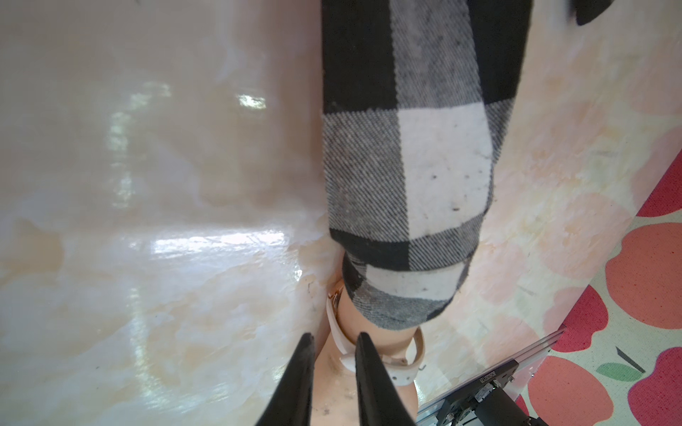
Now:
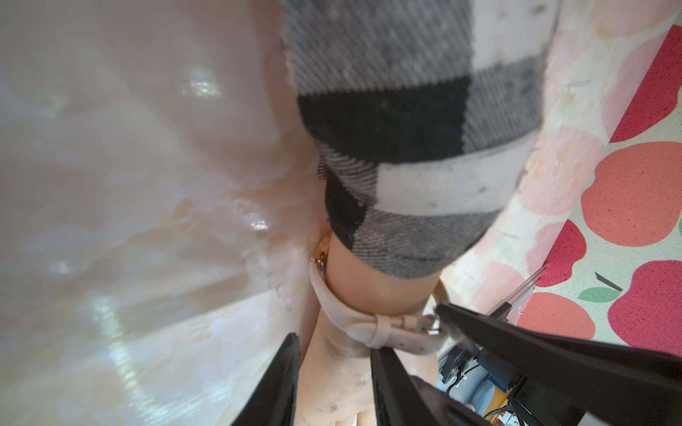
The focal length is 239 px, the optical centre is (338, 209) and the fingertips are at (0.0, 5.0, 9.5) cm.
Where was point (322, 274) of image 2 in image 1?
[334, 307]
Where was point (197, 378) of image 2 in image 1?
[240, 365]
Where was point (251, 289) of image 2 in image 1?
[286, 309]
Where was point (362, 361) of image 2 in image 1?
[351, 379]
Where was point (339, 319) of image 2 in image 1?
[340, 344]
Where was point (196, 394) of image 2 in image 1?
[236, 377]
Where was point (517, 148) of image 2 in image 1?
[446, 271]
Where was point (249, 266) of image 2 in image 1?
[288, 293]
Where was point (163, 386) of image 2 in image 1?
[219, 365]
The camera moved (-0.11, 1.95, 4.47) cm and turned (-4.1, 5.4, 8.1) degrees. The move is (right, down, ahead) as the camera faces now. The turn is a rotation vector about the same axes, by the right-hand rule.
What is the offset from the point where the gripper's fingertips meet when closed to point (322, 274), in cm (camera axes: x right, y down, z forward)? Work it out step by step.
In image 1: (334, 307)
Lens distortion: small, but non-square pixels can throw off triangulation
Depth by eye ≈ 10.5 cm
Right of the camera ≈ -0.7 cm
Down from the camera ≈ 2.7 cm
Offset = (right, down, depth) - fingertips = (-0.7, 2.7, 10.5) - (0.0, 5.0, 9.5) = (-0.7, -2.3, 1.0) cm
If I closed now, would that point be between the fingertips? no
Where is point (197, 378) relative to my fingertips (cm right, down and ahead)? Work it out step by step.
In image 1: (240, 365)
Lens distortion: small
Without the rotation = (240, 365) rotated by (4.1, -5.4, -8.1) degrees = (240, 361)
Parallax in x = 240 - 197 = 43 px
Pixels from centre = 240 - 338 = -98 px
Depth = (focal length * move right - pixels from centre * move ahead) / parallax = (239 * (-0.11) - (-98) * 4.47) / 43 = (-26.29 - (-438.06)) / 43 = 411.77 / 43 = 9.6 cm
Right of the camera ≈ -5.7 cm
Down from the camera ≈ 6.4 cm
Offset = (right, down, depth) - fingertips = (-5.7, 6.4, 9.6) - (0.0, 5.0, 9.5) = (-5.7, 1.4, 0.1) cm
If I closed now, would that point be between the fingertips? no
